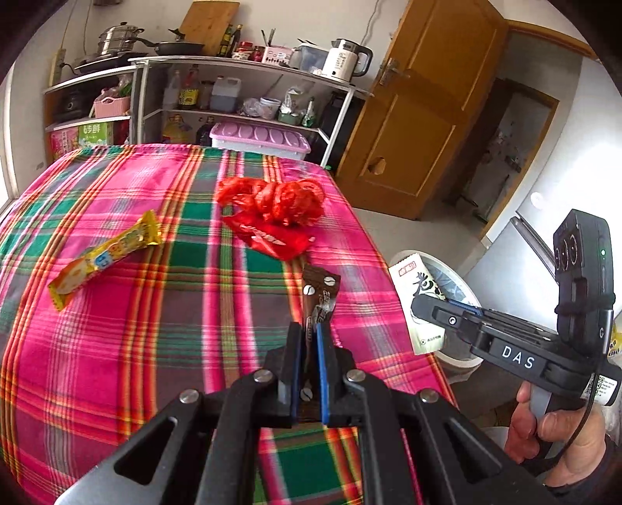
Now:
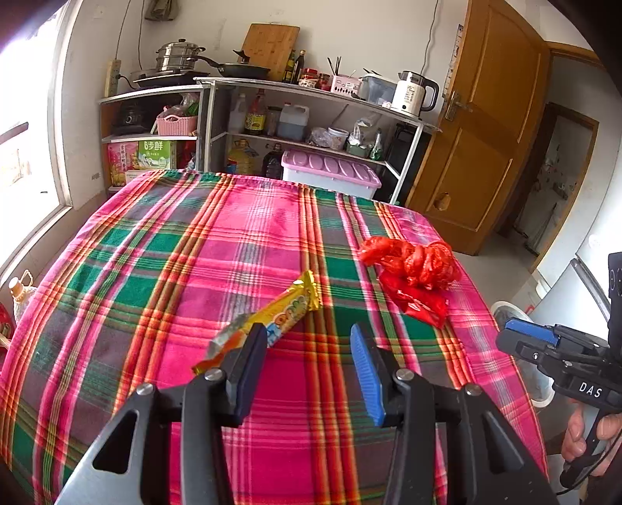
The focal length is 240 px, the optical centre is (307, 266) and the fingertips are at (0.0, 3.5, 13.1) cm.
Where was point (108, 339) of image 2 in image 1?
[16, 283]
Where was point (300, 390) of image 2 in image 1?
[121, 310]
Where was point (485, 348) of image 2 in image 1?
[359, 289]
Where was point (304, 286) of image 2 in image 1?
[141, 222]
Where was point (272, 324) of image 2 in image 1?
[104, 252]
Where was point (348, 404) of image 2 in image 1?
[160, 326]
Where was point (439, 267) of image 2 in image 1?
[290, 199]
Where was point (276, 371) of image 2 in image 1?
[105, 293]
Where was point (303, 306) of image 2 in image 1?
[136, 239]
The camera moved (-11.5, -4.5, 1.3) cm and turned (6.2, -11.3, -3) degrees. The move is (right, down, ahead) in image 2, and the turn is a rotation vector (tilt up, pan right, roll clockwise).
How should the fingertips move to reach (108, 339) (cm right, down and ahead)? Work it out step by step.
In image 1: (16, 283)
Lens distortion: too large to triangulate
Depth ≈ 13.9 cm
Right of the camera ≈ -16.4 cm
Down from the camera ≈ 6.0 cm
Offset = (right, down, depth) − fingertips = (-16.4, 6.0, 13.9) − (0.0, 3.5, 13.1) = (-16.4, 2.5, 0.8) cm
Between the fingers? no
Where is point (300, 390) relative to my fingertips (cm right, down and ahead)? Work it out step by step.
In image 1: (121, 310)
Lens distortion: too large to triangulate
Depth ≈ 15.7 cm
Right of the camera ≈ -0.5 cm
Down from the camera ≈ 9.0 cm
Offset = (right, down, depth) − fingertips = (-0.5, 9.0, 15.7) − (0.0, 3.5, 13.1) = (-0.5, 5.5, 2.6) cm
Between the fingers? no
